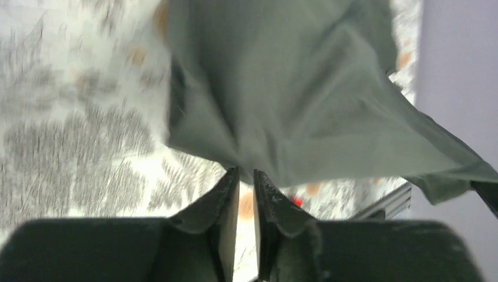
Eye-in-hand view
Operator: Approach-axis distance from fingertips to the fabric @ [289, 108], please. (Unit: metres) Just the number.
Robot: 0.169
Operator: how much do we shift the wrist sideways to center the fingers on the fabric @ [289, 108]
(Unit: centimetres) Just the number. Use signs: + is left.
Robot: -5.4
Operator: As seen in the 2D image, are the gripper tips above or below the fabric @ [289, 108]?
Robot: below
